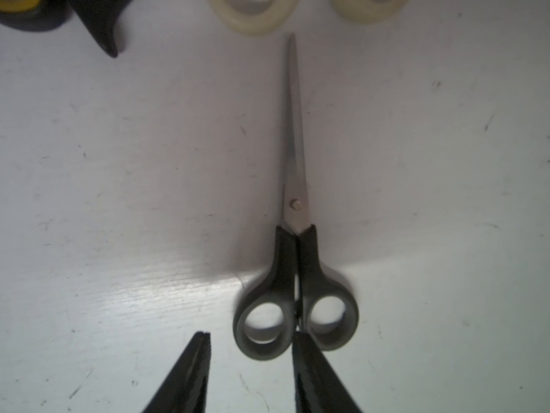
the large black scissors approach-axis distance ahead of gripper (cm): 2.6
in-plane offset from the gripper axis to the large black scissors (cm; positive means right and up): [+2.1, +2.6]
